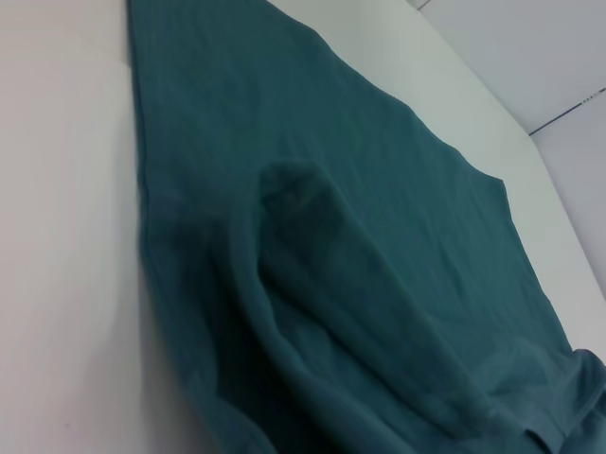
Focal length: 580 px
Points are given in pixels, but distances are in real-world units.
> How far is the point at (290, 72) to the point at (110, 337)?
27.2 cm.
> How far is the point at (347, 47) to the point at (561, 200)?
61.4 cm.
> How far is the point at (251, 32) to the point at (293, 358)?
25.0 cm.
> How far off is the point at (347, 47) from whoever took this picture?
55.3 cm.
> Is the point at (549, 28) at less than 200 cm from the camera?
Yes.
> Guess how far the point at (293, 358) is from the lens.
24.9 cm.
